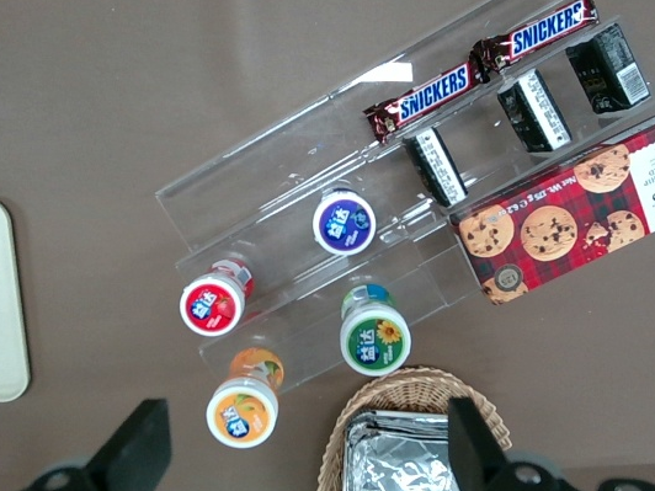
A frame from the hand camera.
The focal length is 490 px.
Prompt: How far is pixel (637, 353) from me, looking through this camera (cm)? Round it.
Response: about 60 cm

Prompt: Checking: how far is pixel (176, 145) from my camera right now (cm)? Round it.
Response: about 56 cm

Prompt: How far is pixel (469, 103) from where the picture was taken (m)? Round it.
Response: about 0.44 m

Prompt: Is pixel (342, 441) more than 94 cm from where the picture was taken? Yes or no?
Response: no

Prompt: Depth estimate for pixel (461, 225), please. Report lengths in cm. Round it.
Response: about 40 cm

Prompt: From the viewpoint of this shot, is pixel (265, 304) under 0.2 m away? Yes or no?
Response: no

